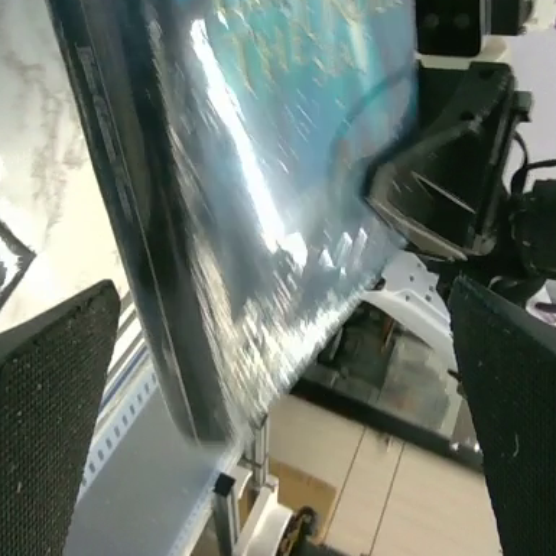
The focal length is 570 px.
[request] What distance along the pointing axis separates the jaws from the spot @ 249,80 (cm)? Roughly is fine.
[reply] 5 cm
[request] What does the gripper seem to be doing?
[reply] Picking up or moving a glossy, flat item.
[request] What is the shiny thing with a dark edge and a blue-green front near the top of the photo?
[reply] It looks like a glossy case or book in plastic wrap.
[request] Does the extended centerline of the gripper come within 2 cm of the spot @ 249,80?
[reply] no
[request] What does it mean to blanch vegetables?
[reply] Boil them briefly, then cool them in ice water.
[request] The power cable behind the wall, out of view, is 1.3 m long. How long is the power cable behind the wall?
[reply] 1.3 m
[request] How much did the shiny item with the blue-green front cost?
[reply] I can't tell its price from the photo.
